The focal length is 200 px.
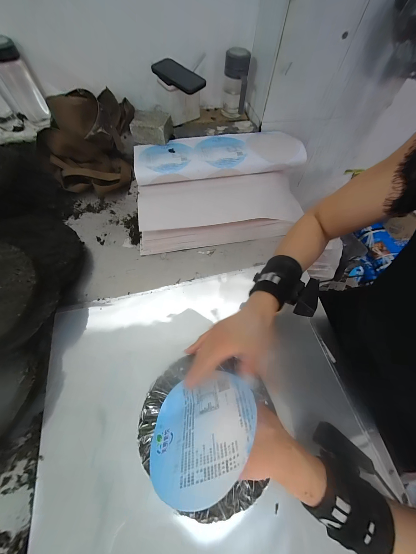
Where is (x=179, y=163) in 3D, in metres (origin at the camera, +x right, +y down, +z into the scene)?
(-0.078, -0.311, 0.554)

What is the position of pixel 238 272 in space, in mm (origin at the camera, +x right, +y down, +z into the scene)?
(72, -11, 472)

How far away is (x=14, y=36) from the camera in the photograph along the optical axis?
21.04 inches

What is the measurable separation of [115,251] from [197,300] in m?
0.236

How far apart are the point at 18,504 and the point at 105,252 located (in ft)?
1.432

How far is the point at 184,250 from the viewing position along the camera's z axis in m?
0.503

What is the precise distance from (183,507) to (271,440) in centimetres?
12.0

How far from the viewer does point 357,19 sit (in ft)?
1.623

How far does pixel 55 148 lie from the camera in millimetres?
568

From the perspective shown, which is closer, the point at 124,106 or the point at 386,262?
the point at 124,106

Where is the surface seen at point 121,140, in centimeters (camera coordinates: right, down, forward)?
(-27.1, -42.9, 63.8)

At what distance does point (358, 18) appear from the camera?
1.629 ft

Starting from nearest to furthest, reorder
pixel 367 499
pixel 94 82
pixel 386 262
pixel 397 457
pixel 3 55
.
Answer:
1. pixel 367 499
2. pixel 397 457
3. pixel 3 55
4. pixel 94 82
5. pixel 386 262

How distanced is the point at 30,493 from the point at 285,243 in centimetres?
56.4

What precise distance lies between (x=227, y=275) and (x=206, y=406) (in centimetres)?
26.3

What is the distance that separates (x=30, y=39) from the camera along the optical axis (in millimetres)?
539

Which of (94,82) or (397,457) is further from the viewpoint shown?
(94,82)

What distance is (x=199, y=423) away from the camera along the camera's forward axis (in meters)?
0.271

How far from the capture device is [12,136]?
0.633m

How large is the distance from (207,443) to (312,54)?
883 millimetres

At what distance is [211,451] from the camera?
235 millimetres

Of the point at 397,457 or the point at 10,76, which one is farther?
the point at 10,76

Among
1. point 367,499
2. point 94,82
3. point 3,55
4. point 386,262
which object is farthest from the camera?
point 386,262
